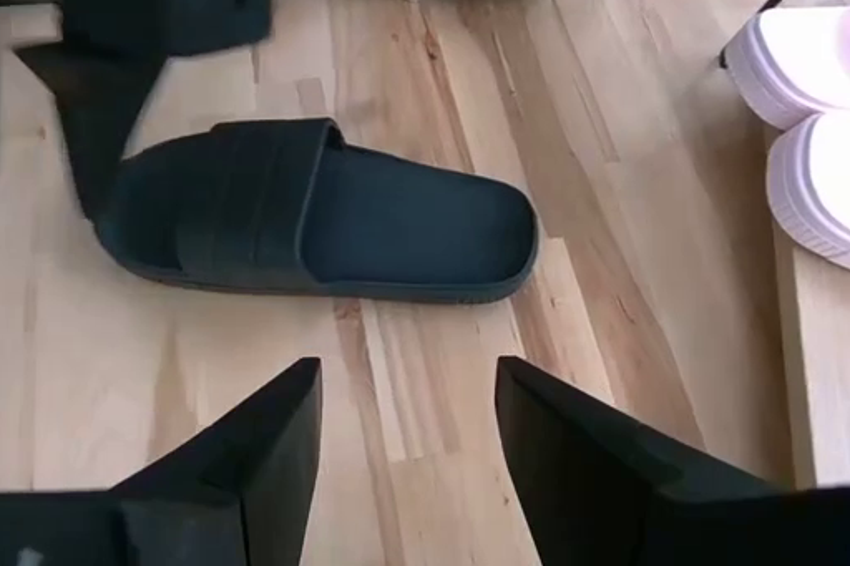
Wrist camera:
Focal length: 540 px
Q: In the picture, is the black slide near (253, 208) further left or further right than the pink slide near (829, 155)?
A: Left
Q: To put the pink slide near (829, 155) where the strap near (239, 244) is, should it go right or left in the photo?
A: Left
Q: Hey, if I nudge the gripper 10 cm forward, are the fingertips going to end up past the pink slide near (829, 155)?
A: No
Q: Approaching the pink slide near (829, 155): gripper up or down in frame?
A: Up
